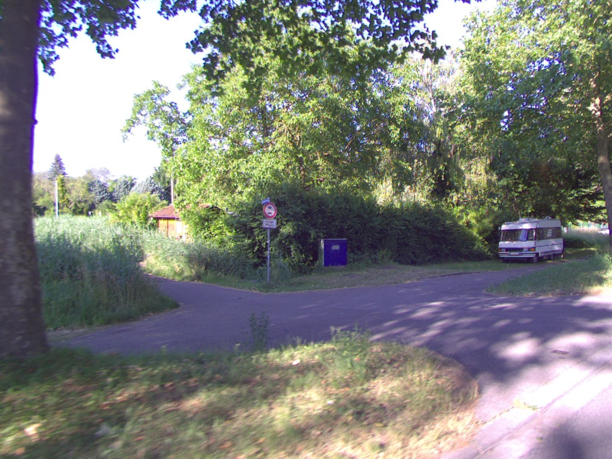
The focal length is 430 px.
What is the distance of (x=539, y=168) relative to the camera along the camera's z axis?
111 ft

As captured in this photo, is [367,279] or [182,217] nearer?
[367,279]

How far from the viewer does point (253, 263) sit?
774 inches

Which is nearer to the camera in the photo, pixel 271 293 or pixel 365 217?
pixel 271 293

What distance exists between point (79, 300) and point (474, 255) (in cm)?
2416

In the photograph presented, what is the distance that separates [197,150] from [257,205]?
3.87 metres

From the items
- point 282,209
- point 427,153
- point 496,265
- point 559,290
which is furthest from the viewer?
point 427,153

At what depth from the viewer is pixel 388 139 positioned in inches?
1125

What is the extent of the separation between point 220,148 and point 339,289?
863cm

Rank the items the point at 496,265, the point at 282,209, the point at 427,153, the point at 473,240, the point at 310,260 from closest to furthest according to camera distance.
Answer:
the point at 282,209 → the point at 310,260 → the point at 496,265 → the point at 427,153 → the point at 473,240

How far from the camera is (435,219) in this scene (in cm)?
2581

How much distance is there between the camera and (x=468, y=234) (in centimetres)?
2828

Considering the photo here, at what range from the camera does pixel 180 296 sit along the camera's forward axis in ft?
46.4

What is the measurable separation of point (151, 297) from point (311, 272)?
7.89m

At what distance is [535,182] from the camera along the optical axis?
35140 mm

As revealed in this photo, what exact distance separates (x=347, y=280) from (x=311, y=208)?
3729 mm

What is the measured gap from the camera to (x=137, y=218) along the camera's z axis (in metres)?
26.6

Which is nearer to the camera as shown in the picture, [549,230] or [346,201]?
[346,201]

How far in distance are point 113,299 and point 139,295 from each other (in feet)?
2.32

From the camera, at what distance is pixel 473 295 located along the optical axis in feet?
38.2

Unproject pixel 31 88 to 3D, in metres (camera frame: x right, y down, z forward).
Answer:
(-2.93, -1.44, 4.57)

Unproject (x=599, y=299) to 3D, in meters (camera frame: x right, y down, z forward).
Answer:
(5.82, 1.33, 8.63)

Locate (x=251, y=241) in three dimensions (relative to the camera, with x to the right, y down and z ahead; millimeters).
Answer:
(-2424, 528, 19225)
